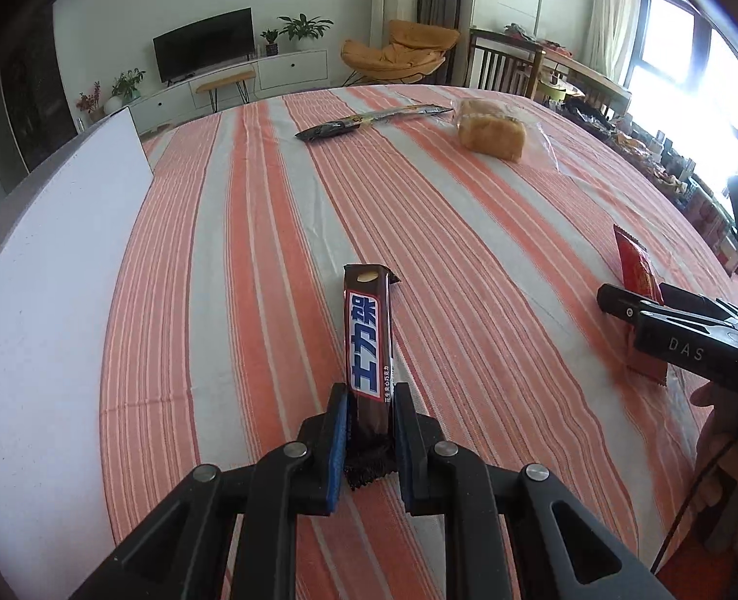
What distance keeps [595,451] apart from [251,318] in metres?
0.195

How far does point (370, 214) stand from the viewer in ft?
0.666

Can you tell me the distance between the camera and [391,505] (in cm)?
9.8

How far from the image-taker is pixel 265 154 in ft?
0.877

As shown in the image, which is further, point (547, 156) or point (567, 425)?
point (547, 156)

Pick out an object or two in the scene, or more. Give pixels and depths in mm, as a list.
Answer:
- striped tablecloth (249, 225): 196 mm
- chocolate bar (369, 342): 116 mm

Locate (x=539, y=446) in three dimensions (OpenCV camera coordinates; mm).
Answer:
(79, 67, 110)

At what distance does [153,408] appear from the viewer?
116 millimetres

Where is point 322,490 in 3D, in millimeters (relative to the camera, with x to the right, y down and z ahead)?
(-11, 46, 61)

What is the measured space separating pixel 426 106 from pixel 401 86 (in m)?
0.199

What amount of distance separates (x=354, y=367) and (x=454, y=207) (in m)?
0.154

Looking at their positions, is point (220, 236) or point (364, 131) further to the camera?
point (364, 131)

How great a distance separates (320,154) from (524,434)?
10.82 inches

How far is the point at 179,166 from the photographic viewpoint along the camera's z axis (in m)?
0.269

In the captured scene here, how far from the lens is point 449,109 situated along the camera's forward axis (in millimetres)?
353

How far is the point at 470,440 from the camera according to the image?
114 millimetres

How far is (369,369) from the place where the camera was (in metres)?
0.110

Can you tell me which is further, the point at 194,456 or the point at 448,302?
the point at 448,302
